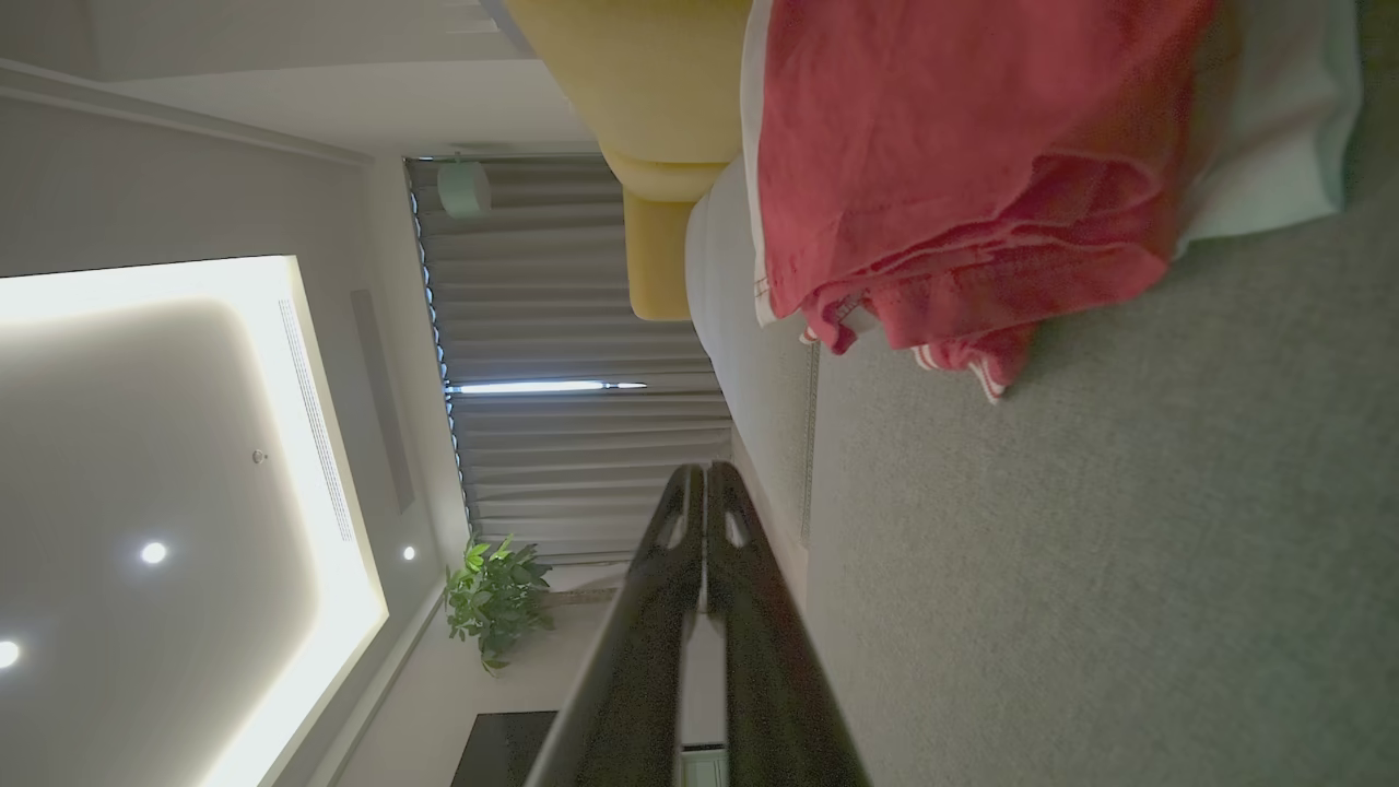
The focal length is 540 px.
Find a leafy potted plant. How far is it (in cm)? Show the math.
Location: (497, 586)
Edge pixels: (450, 636), (539, 564)
Apparent size = √((539 − 450)² + (636 − 564)²) = 114 px
Physical size ≈ 68.5 cm
Distance = focal length × physical size ÷ apparent size = 540 × 68.5 ÷ 114 = 324.5 cm
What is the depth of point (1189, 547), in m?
0.118
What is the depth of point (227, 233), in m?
2.239
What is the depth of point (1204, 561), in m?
0.115
